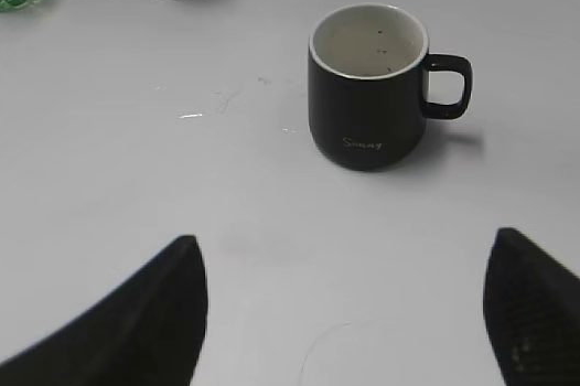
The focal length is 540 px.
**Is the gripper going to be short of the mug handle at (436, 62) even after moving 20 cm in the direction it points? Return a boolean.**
true

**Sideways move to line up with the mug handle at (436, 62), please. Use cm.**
right by 6.2

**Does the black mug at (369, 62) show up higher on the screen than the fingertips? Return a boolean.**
true

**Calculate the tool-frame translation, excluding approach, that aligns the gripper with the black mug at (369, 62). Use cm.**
right by 2.2, down by 3.1

